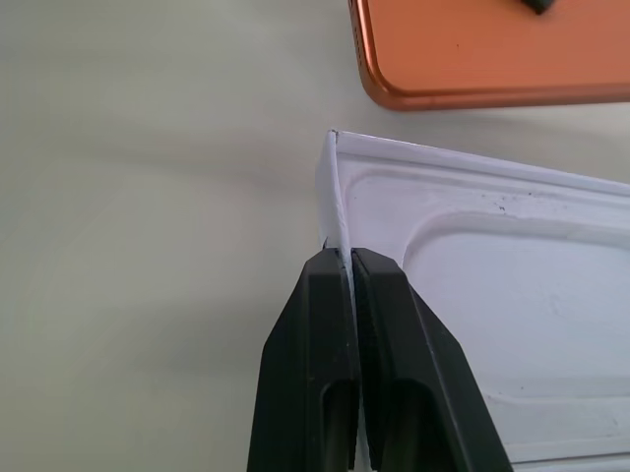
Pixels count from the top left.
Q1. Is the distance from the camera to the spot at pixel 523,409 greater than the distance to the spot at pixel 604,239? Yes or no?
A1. No

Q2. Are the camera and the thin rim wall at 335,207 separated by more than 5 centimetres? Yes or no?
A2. Yes

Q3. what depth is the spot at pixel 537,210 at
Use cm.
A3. 13.2

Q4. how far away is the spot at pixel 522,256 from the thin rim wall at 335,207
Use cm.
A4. 7.0

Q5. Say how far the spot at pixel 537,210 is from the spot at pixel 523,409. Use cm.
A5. 6.8

